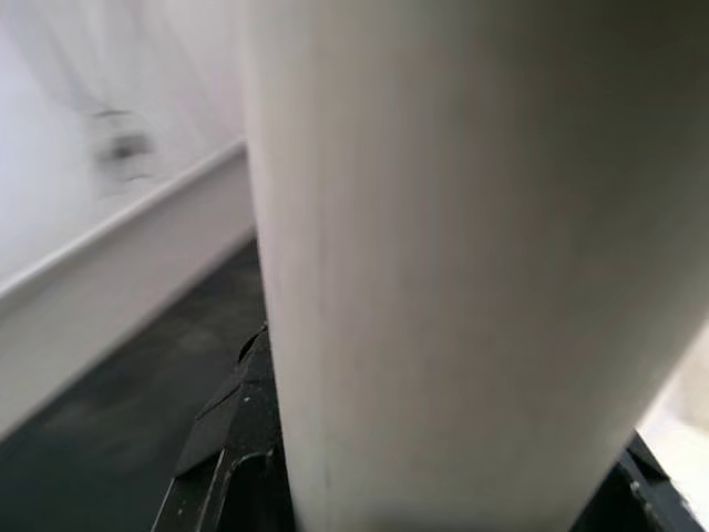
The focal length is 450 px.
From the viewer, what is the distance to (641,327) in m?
0.052

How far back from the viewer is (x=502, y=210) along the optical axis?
0.146 feet

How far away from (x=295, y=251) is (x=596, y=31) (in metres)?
0.037

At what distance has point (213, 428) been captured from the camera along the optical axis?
64 mm

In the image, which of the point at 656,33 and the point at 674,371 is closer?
the point at 656,33

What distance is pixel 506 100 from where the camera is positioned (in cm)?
4.0

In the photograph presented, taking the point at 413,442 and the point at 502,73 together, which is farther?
the point at 413,442

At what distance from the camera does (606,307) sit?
0.162 feet

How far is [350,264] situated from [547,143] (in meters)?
0.024

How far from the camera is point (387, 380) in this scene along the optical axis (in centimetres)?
5.7

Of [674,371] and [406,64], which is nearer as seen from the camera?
[406,64]

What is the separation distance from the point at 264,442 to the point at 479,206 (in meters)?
0.043

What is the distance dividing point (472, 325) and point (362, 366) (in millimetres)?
15

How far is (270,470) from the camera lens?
0.201ft

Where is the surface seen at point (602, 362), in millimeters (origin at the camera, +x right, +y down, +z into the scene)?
(29, 12, 53)

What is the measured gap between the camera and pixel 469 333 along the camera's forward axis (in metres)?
0.051

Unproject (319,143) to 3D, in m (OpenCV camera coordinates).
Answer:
(-0.004, -0.012, 0.047)

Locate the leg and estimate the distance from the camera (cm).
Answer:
[444,255], 4.8 cm
